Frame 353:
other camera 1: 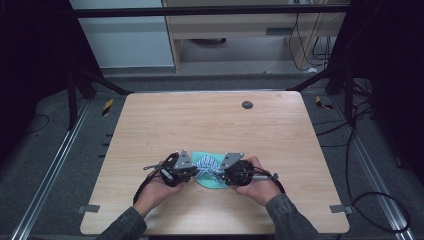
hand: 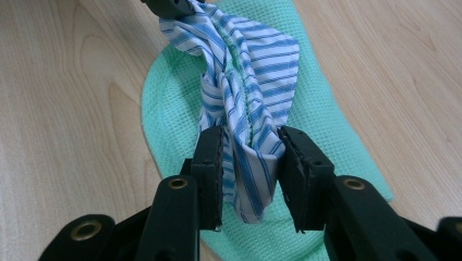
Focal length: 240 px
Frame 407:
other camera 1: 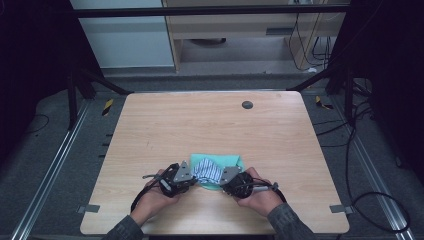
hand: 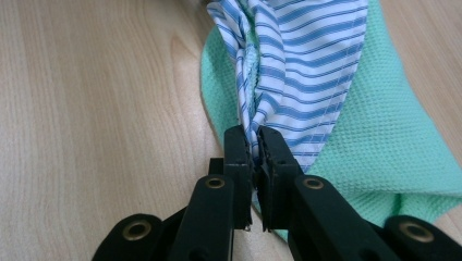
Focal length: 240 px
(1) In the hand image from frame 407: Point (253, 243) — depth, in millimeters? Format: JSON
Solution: {"estimate_mm": 115}
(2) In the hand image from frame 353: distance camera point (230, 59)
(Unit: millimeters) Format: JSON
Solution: {"estimate_mm": 113}
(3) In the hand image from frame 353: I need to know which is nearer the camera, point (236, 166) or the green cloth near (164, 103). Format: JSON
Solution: {"estimate": "point (236, 166)"}
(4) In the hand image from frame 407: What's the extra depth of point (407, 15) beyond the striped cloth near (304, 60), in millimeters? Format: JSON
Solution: {"estimate_mm": 68}
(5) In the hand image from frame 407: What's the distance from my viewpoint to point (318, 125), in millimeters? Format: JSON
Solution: {"estimate_mm": 107}
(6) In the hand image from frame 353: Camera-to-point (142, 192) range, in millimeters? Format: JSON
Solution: {"estimate_mm": 132}
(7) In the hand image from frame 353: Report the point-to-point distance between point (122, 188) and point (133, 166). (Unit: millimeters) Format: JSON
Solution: {"estimate_mm": 13}
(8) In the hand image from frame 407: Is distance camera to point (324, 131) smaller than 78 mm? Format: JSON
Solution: {"estimate": false}
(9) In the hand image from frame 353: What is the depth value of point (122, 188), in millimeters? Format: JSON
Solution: {"estimate_mm": 130}
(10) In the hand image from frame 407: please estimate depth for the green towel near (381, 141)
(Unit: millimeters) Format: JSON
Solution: {"estimate_mm": 125}
